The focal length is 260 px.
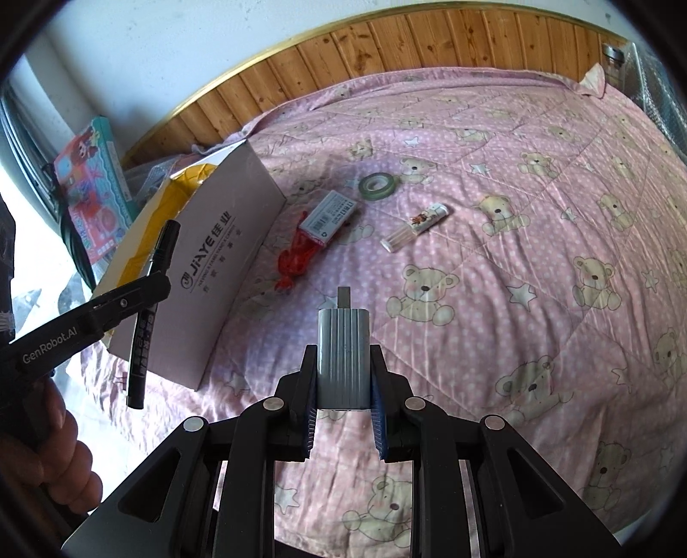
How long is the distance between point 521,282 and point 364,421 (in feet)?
0.583

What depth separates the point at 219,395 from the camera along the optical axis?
0.235 meters

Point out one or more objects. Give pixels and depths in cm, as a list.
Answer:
- grey charger plug (343, 356): 9.7 cm

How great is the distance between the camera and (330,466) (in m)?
0.171

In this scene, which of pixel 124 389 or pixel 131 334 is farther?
pixel 124 389

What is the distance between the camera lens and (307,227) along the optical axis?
293mm

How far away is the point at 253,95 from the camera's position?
1.899ft

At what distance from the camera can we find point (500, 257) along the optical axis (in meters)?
0.215

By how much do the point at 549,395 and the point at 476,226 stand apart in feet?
0.582

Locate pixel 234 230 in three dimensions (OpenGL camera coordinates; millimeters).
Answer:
(-130, 67, -305)

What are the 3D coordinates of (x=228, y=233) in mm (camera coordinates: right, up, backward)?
(-135, 62, -297)

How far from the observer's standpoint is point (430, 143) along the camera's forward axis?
34.6 centimetres

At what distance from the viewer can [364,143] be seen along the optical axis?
40.3cm

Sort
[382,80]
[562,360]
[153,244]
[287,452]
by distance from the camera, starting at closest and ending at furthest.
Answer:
[287,452] < [562,360] < [153,244] < [382,80]

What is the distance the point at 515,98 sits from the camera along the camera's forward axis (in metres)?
0.359

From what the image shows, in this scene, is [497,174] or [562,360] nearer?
[562,360]

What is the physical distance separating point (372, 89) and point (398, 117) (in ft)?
0.610

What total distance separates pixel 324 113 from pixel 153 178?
1.917 feet
